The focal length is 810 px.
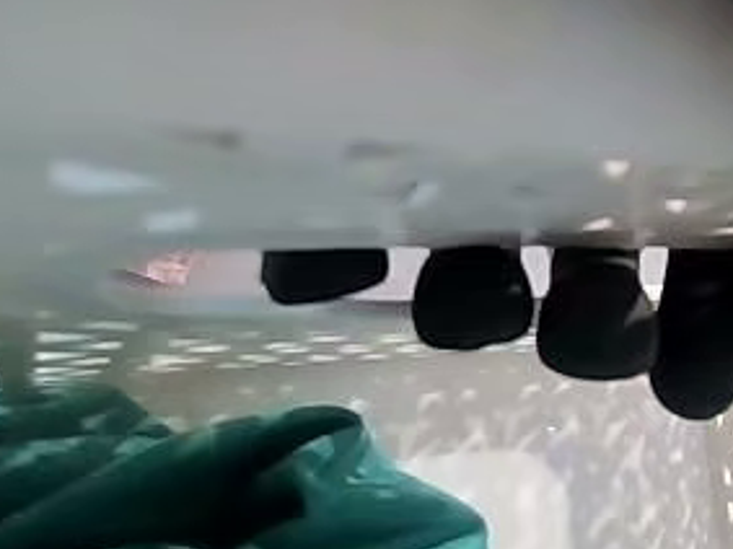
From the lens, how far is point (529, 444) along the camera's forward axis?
249 mm

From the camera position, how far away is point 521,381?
0.822ft

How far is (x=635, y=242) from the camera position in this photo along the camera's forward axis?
0.10m

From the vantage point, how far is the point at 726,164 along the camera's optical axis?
0.07m

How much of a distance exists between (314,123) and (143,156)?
0.037ft

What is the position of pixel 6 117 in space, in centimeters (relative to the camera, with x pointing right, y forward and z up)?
(-2.0, 5.6, 0.9)

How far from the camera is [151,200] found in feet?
0.22

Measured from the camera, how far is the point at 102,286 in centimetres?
9.8

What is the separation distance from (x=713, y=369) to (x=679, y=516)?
17.2cm

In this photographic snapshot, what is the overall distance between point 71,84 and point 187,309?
79mm

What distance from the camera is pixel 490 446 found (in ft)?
0.79

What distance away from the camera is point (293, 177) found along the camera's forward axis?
0.07m

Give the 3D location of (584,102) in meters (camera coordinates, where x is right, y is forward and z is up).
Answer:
(0.018, 0.065, 0.014)

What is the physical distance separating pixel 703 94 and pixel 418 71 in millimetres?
26

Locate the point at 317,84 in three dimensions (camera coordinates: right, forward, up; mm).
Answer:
(-3, 58, 13)

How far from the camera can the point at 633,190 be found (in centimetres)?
7.7

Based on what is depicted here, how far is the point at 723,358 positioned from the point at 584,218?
4.9cm

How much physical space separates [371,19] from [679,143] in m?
0.03
